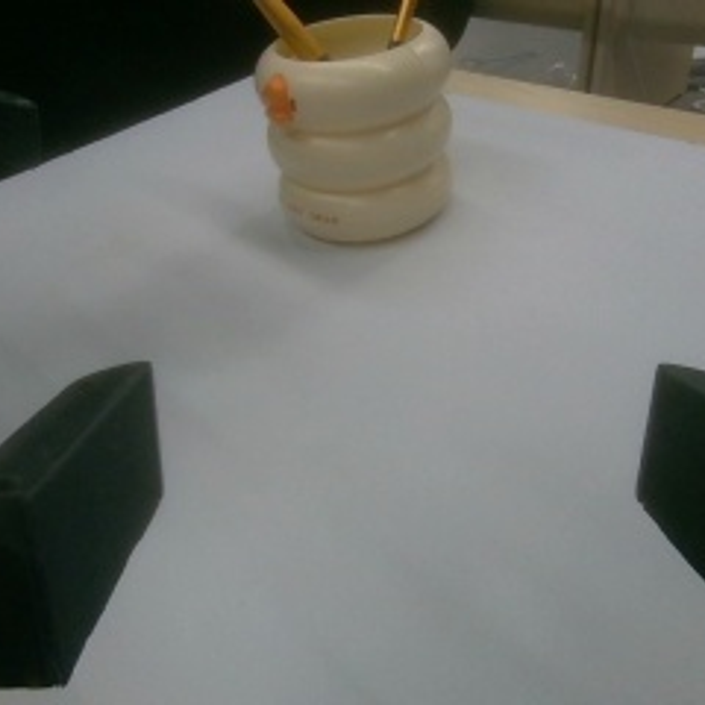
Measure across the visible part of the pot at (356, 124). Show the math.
Real size ≈ 9.3 cm
Edge pixels: (268, 121), (447, 121)
Size in the image = 447 - 268 = 179 px
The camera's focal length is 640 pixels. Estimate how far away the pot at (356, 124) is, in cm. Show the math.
Depth = focal length * real size / size in the image = 640 * 9.3 / 179 = 33.3 cm
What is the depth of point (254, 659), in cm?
19.4
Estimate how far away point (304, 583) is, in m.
0.211
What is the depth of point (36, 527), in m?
0.066
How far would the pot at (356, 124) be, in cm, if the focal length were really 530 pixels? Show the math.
Depth = focal length * real size / size in the image = 530 * 9.3 / 179 = 27.5 cm
